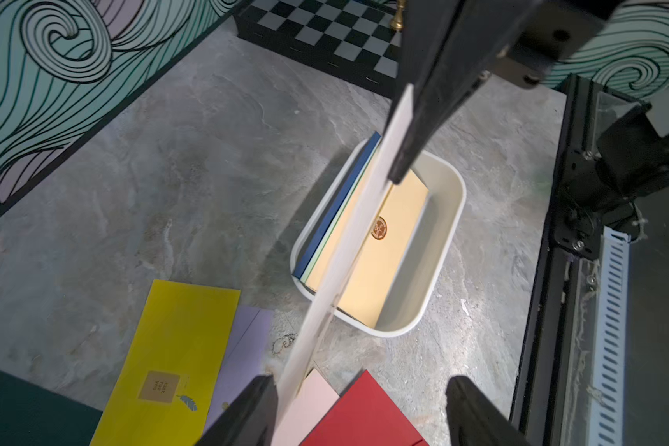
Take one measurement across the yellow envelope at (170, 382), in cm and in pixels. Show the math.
Real size ≈ 10.8 cm
Endpoints: (124, 364), (211, 398)
Size in pixels = √((211 - 124)² + (398 - 364)²) = 93 px
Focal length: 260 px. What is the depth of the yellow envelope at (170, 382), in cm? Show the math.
Distance = focal length · real size / size in pixels = 260 · 10.8 / 93 = 30.2 cm
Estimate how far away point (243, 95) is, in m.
0.47
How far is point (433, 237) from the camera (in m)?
0.38
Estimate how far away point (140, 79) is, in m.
0.48
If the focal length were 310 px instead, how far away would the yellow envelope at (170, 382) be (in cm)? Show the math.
Distance = focal length · real size / size in pixels = 310 · 10.8 / 93 = 36.0 cm
